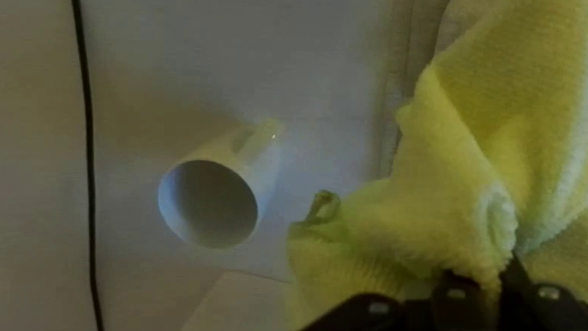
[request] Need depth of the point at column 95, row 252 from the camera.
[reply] about 62.5 cm
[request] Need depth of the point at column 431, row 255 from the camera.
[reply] about 13.8 cm
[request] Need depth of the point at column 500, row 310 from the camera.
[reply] about 13.3 cm
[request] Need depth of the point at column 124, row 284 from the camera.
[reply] about 63.6 cm
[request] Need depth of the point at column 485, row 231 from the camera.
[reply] about 13.1 cm
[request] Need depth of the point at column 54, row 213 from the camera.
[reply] about 61.6 cm
